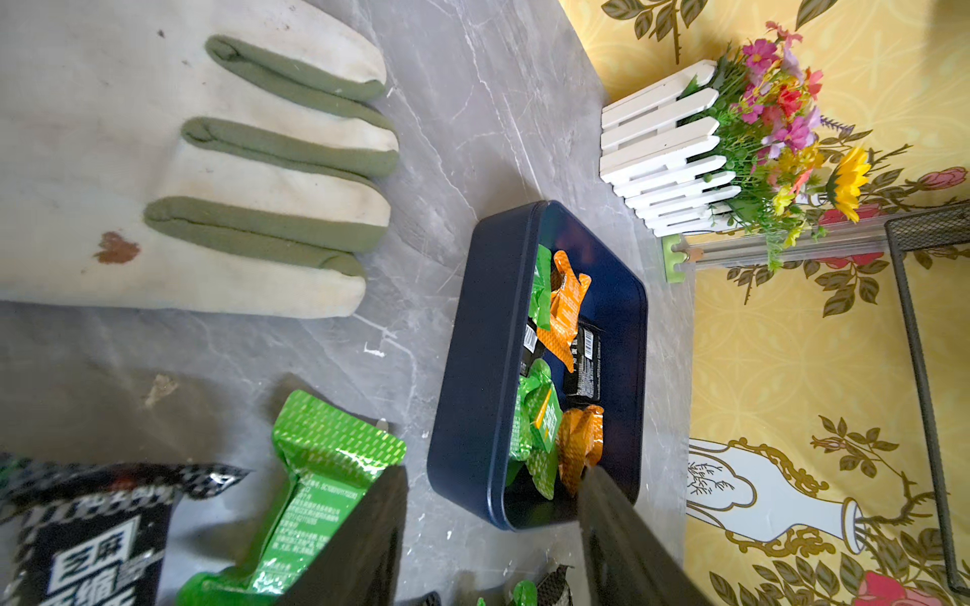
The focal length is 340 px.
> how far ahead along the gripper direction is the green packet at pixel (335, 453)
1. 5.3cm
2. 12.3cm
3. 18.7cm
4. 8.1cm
1. 5.3cm
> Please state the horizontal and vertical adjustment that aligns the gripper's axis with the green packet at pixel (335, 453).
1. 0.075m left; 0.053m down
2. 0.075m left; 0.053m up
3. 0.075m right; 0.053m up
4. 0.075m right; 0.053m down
1. 0.075m left; 0.053m down
